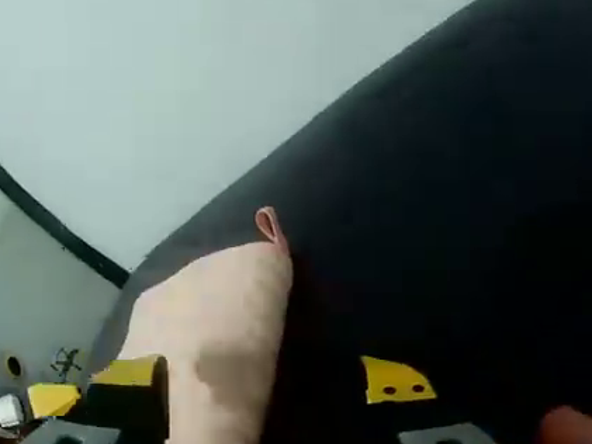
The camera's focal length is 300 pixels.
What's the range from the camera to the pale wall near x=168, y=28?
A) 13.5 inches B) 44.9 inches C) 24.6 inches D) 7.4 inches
A) 13.5 inches
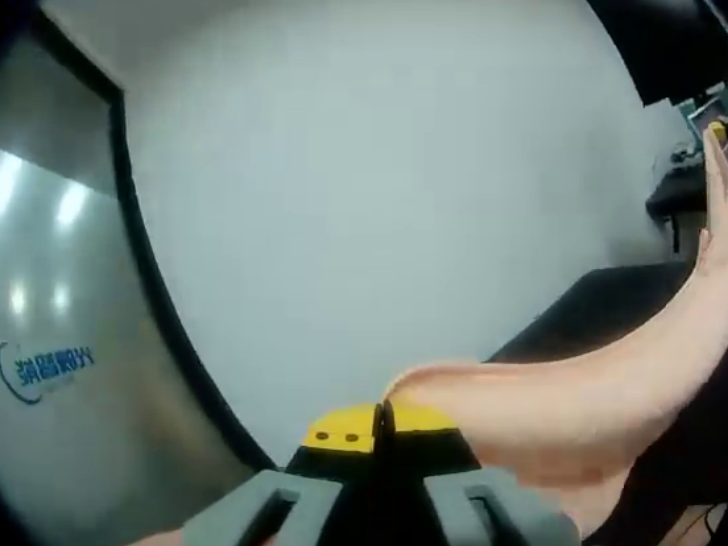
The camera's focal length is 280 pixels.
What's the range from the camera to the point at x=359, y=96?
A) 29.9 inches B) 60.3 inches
A) 29.9 inches
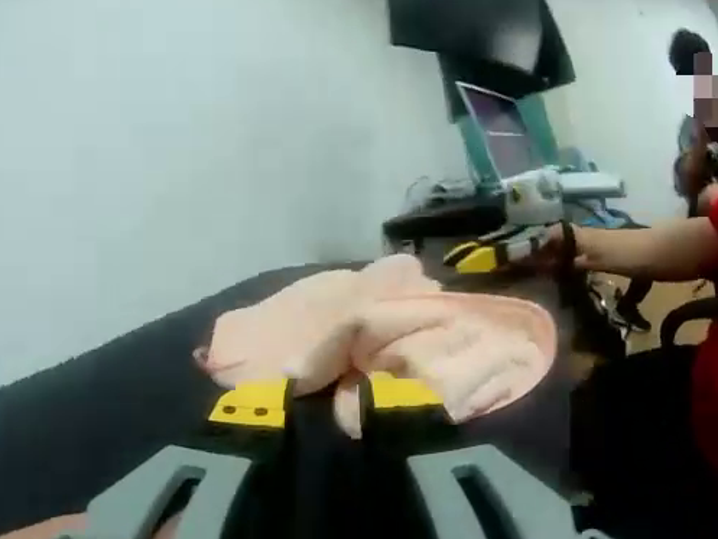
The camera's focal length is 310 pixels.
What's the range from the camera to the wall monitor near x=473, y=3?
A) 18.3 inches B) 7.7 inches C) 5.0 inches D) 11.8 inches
A) 18.3 inches
